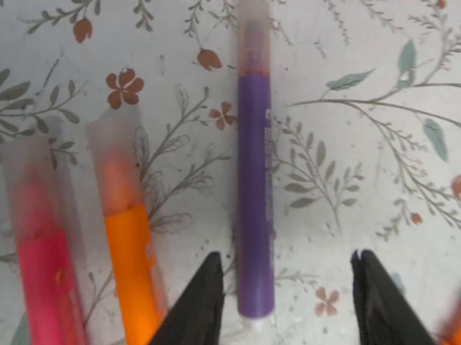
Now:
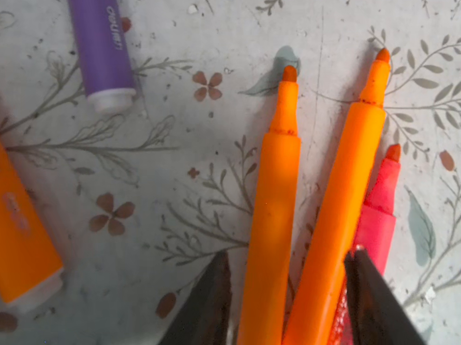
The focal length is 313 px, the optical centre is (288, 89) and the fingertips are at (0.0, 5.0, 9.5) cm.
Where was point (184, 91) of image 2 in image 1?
[307, 304]
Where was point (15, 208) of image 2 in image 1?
out of view
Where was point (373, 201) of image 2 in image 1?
out of view
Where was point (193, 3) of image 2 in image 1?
[326, 223]
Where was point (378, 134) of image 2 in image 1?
out of view
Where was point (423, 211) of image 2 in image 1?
out of view
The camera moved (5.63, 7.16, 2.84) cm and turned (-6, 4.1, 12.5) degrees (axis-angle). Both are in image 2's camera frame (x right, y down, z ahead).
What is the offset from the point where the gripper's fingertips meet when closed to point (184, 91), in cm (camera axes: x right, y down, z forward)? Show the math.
Same point in image 1: (307, 304)
Lens distortion: small, but non-square pixels can throw off triangulation
Depth: about 12.1 cm
Right of the camera = (x - centre x) * depth / focal length = (184 - 288) * 12.1 / 313 = -4.0 cm
Down from the camera = (y - centre y) * depth / focal length = (91 - 89) * 12.1 / 313 = 0.1 cm
From the fingertips = (right, down, depth) - fingertips = (-4.0, 0.1, 12.1) - (0.0, 5.0, 9.5) = (-4.0, -4.9, 2.6) cm
If I closed now, would that point be between the fingertips? no
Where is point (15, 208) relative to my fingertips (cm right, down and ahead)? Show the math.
Same point in image 1: out of view, so can't triangulate
Depth: about 9.7 cm
Right of the camera: about -8.5 cm
Down from the camera: about 3.5 cm
From the fingertips = (right, down, depth) - fingertips = (-8.5, 3.5, 9.7) - (0.0, 5.0, 9.5) = (-8.5, -1.5, 0.2) cm
If I closed now, would that point be between the fingertips? no
